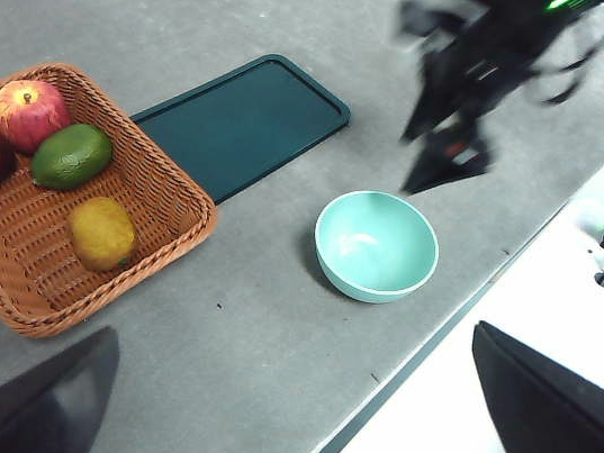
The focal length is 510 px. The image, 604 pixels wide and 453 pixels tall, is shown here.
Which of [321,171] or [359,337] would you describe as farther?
[321,171]

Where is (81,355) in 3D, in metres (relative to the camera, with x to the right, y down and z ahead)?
(-0.045, 0.027, 0.106)

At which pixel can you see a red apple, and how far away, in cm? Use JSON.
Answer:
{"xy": [28, 112], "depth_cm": 50.0}

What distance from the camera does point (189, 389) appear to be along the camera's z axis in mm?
440

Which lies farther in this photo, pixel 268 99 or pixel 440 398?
pixel 268 99

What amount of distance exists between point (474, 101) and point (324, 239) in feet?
0.643

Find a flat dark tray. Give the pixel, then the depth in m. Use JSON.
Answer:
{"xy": [245, 118], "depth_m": 0.640}

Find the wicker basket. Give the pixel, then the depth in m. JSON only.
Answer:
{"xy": [8, 271], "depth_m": 0.454}

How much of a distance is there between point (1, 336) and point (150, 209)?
0.174 metres

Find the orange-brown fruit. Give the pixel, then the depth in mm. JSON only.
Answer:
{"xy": [104, 233], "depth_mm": 456}

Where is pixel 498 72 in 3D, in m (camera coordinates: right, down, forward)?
(0.159, -0.125, 0.413)

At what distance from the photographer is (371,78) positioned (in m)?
0.724

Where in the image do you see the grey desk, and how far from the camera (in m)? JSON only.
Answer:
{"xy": [223, 384], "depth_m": 0.446}

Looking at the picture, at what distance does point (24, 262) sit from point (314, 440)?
1.016 ft

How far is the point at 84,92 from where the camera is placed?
55.3 centimetres

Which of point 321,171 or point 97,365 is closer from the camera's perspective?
point 97,365

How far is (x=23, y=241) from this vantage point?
491 millimetres

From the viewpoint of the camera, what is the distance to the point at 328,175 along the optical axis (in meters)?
0.606

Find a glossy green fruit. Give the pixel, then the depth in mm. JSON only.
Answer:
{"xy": [71, 154], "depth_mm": 499}

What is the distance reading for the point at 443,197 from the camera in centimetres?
60.8

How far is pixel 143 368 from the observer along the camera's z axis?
1.462ft

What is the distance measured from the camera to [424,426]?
0.450 metres

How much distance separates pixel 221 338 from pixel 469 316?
0.816 ft
